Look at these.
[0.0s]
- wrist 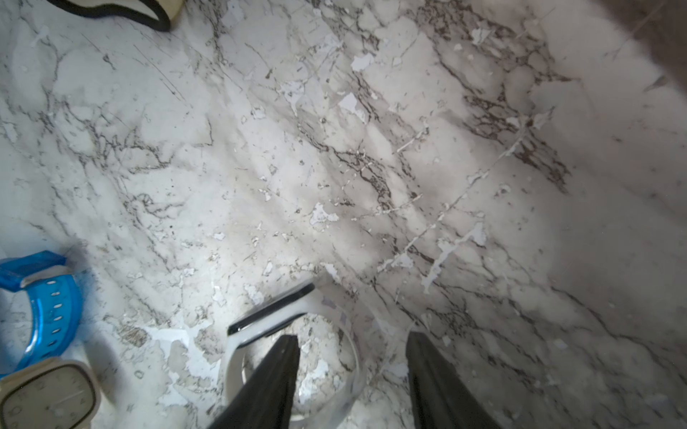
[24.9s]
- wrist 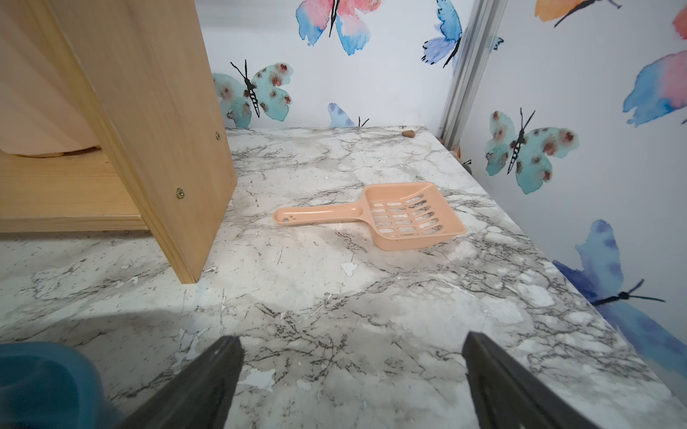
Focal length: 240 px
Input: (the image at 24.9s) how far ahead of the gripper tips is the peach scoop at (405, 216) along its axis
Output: 0.19 metres.
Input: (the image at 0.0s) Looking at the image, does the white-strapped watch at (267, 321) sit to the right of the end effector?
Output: Nope.
